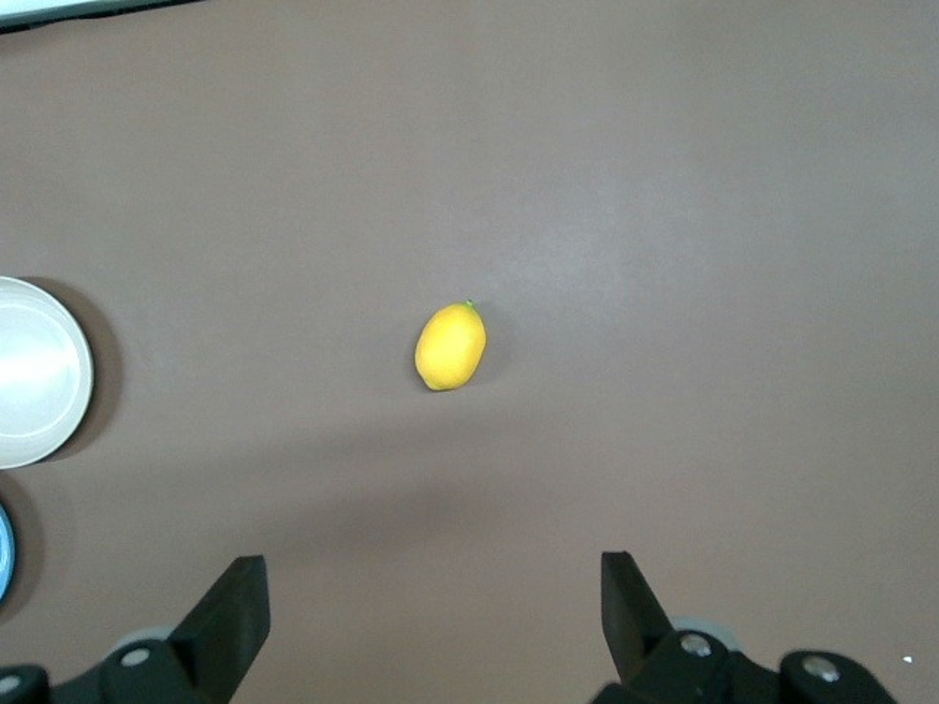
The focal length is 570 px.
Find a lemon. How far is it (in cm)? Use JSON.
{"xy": [451, 343], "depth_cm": 52.7}
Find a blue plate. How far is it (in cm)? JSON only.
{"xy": [5, 527], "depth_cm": 60.0}
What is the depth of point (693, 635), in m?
0.107
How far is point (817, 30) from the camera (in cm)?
56.2
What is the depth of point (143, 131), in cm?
58.3
